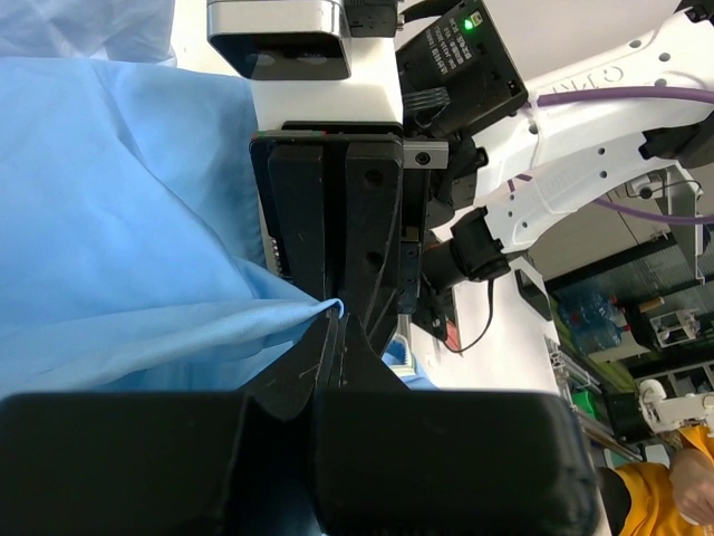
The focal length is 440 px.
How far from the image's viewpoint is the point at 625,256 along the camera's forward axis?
11.819 ft

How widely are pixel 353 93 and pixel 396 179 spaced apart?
0.124 ft

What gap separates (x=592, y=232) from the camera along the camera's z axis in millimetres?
3469

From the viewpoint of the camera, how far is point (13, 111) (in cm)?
17.4

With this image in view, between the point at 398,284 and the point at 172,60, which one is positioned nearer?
the point at 398,284

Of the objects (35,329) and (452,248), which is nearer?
(35,329)

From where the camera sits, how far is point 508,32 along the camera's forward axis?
2.075ft

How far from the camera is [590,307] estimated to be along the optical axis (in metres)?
3.847

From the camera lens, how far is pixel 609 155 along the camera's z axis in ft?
1.321

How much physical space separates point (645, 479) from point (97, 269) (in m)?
1.146

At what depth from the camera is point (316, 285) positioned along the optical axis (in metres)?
0.179

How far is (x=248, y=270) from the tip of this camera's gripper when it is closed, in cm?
4.9

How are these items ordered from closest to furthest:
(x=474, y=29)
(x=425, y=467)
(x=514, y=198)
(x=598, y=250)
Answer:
(x=425, y=467) → (x=474, y=29) → (x=514, y=198) → (x=598, y=250)

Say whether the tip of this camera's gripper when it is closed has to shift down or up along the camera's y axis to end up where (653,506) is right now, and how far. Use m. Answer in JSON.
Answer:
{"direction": "down", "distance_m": 0.462}

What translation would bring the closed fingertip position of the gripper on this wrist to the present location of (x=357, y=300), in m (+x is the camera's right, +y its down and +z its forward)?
(0.006, -0.005, 0.028)

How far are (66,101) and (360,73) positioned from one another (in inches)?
5.00

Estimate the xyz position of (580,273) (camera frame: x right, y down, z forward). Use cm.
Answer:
(195.5, 0.7, 381.0)

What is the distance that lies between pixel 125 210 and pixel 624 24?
727 mm

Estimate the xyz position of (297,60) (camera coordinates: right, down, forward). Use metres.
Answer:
(-0.020, -0.071, 0.147)

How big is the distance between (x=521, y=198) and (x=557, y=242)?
340.9cm

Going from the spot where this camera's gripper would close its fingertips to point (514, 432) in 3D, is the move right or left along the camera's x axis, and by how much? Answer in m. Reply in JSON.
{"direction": "right", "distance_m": 0.018}

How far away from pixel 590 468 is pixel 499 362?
2.434 feet

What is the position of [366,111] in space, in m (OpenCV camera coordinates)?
(0.004, -0.063, 0.171)

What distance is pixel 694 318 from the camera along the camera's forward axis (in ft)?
12.804

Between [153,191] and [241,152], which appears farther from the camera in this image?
[241,152]

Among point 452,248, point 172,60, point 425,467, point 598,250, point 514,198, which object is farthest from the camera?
point 598,250

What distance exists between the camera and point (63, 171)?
17.3 centimetres
